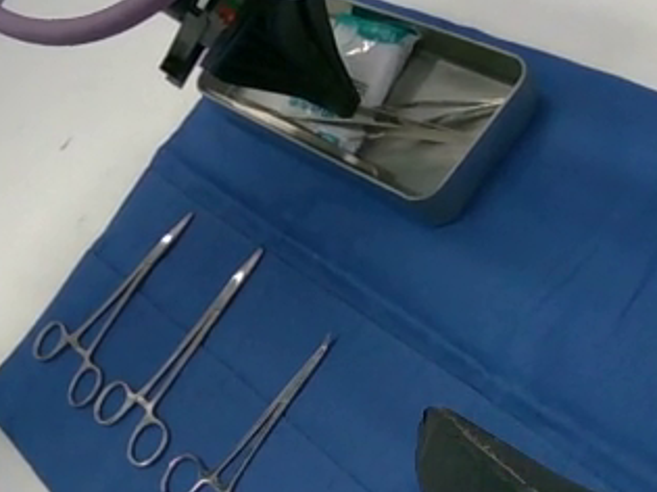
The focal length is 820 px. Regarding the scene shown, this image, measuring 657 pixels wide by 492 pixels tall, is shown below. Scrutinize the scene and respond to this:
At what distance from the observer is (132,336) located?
0.493 meters

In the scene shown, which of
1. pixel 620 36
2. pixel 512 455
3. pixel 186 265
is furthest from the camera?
pixel 186 265

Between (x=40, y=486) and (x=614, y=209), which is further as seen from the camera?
(x=40, y=486)

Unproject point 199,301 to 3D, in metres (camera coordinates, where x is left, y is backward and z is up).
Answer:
(0.077, -0.482, -0.033)

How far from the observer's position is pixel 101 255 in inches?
21.23

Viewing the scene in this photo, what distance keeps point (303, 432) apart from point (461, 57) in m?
0.220

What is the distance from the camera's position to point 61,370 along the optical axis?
0.510 metres

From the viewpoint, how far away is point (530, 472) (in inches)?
4.37

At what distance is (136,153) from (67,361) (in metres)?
0.156

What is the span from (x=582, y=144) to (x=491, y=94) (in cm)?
6.2

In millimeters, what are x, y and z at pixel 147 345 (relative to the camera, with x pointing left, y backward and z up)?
(110, -485, -60)

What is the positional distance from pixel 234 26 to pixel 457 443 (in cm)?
28.3

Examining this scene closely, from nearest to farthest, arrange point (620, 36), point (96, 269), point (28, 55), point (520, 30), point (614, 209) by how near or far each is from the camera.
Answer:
point (614, 209) < point (620, 36) < point (520, 30) < point (96, 269) < point (28, 55)

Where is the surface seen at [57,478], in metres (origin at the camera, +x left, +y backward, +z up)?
(0.164, -0.471, -0.141)

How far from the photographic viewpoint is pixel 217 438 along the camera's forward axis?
433mm

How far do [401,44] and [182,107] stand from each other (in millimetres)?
170

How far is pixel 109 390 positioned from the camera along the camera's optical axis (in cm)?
48.1

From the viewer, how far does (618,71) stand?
16.83 inches

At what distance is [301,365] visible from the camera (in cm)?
43.0

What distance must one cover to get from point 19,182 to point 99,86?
0.318ft

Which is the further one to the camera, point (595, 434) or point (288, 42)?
point (288, 42)

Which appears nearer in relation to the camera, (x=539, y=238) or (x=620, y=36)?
(x=539, y=238)

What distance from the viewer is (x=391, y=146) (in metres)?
0.471
